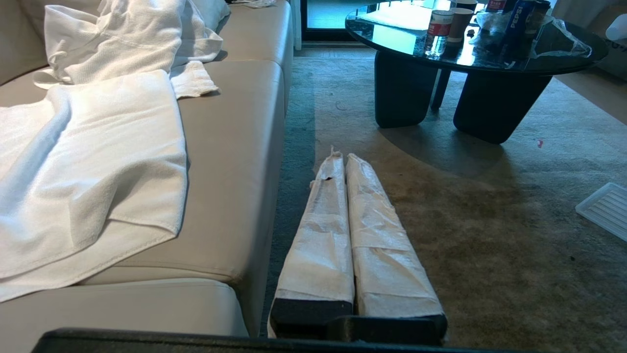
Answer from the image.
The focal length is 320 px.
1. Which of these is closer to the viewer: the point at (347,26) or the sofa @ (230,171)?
The sofa @ (230,171) is in front.
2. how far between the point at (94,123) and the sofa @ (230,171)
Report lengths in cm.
Close to 32.0 centimetres.
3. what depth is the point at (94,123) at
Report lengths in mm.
Its depth is about 637 millimetres.
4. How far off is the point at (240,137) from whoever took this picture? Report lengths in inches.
Looks like 25.3 inches.
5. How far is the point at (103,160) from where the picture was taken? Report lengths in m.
Approximately 0.548 metres.
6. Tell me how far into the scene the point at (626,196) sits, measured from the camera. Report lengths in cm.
Roughly 118.4 centimetres from the viewpoint.
